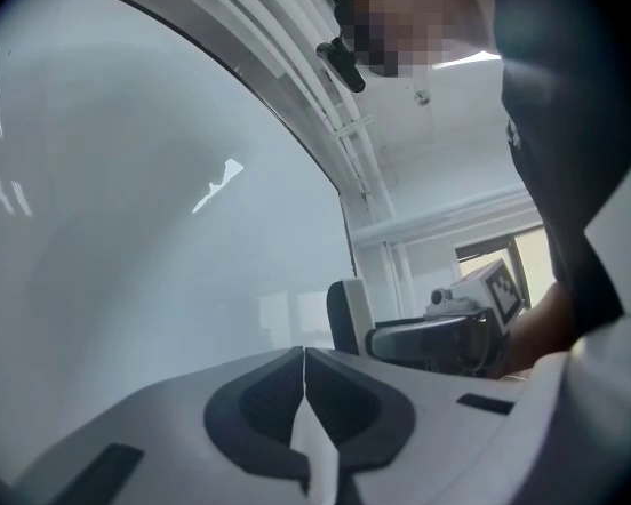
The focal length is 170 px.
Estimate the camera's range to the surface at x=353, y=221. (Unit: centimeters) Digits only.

231.2

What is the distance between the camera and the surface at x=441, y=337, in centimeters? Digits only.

12.3

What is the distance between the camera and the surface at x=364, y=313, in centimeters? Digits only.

14.3

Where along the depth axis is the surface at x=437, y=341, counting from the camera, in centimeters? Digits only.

12.3

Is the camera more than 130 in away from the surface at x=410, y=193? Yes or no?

No.

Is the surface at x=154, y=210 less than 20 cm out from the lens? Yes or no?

Yes.

